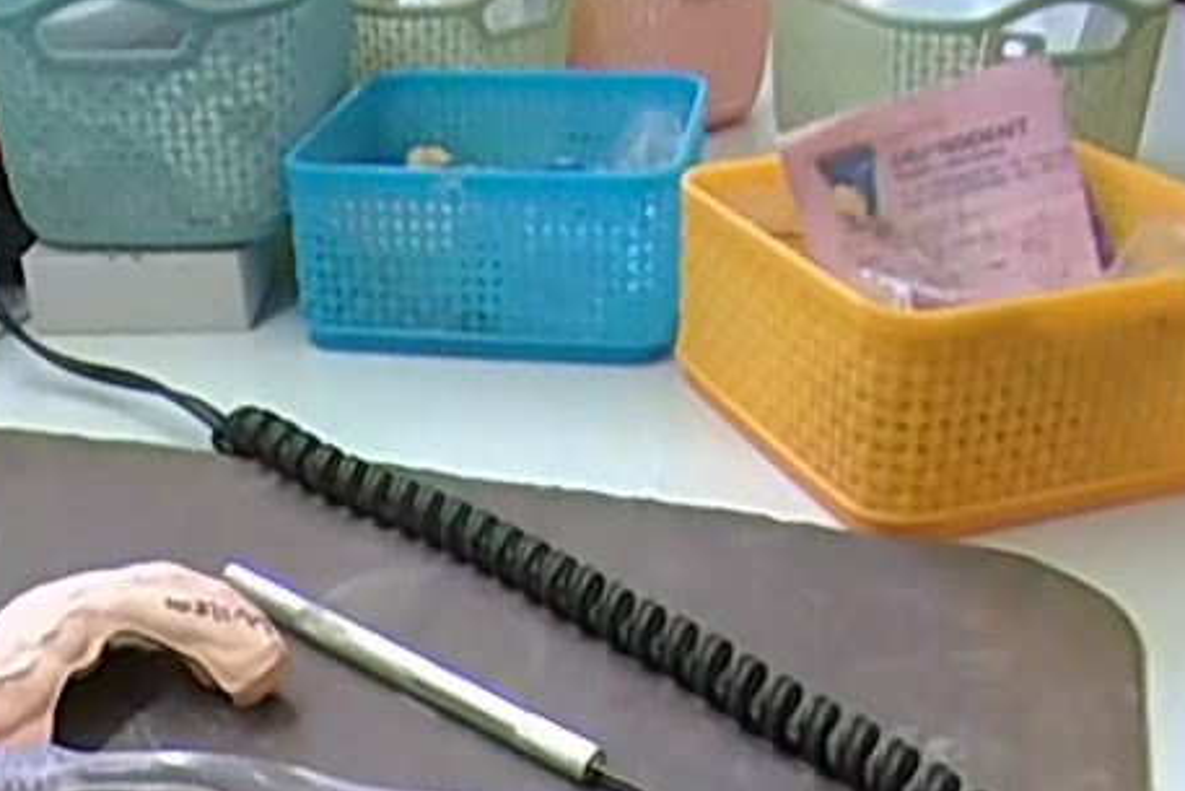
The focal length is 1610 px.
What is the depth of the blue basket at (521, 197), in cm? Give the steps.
Edge pixels: (284, 160), (699, 160)
Real size ≈ 14.7 cm
Size in pixels = 699 − 284 = 415 px
Depth = focal length × real size ÷ size in pixels = 1610 × 14.7 ÷ 415 = 57.0 cm
